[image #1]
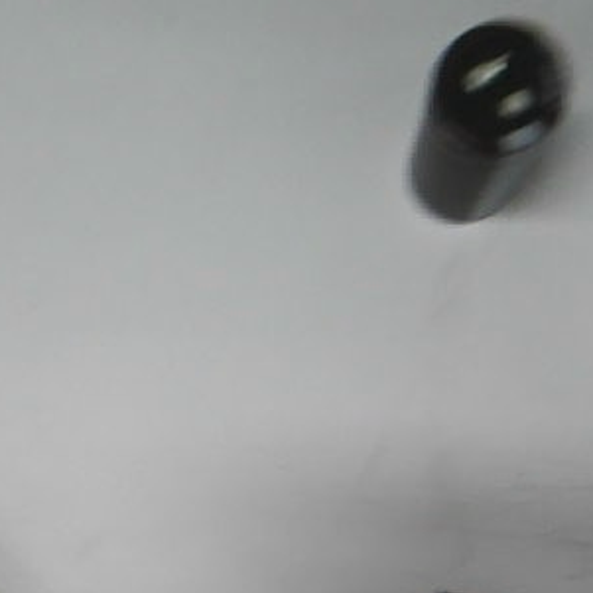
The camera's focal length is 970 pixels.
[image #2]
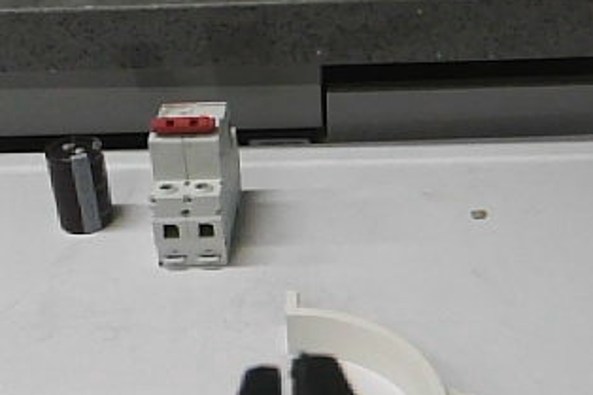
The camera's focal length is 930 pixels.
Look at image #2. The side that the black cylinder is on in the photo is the left.
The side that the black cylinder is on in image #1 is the right.
